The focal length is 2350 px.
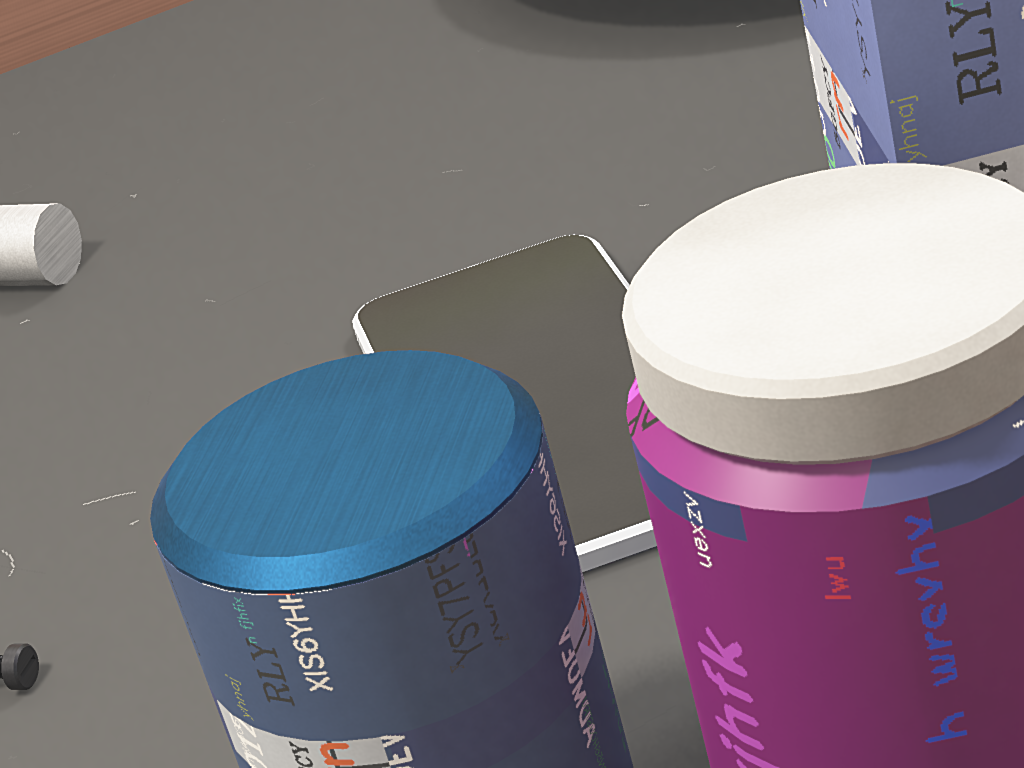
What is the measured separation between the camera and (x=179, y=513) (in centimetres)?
42.1

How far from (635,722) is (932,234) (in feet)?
0.61

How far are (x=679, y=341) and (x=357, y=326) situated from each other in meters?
0.34

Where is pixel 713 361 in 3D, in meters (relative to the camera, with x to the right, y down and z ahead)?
(0.030, -0.003, 0.347)

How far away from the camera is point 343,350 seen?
69.1 cm

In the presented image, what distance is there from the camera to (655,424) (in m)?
0.37

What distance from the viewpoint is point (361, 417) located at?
0.43 m

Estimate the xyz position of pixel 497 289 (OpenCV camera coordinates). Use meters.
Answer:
(-0.004, -0.028, 0.683)

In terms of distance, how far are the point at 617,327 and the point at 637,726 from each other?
0.530ft

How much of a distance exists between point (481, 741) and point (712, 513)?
0.287 feet

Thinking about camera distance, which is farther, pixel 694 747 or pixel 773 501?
pixel 694 747

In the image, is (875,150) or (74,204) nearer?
(875,150)

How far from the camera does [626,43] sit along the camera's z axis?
32.89 inches

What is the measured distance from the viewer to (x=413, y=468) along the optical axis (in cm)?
41.6

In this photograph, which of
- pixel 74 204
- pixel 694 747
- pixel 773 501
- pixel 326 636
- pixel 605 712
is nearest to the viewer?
pixel 773 501

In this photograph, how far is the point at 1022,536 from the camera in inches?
13.78

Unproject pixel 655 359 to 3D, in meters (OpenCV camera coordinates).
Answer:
(0.022, -0.004, 0.354)

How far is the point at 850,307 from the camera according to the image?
1.153 feet

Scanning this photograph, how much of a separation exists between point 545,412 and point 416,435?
0.20m

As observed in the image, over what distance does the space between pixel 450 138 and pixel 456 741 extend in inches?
16.13

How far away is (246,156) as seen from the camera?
82.7 cm

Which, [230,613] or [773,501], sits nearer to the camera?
[773,501]

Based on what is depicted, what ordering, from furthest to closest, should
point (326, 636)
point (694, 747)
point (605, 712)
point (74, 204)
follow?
1. point (74, 204)
2. point (694, 747)
3. point (605, 712)
4. point (326, 636)
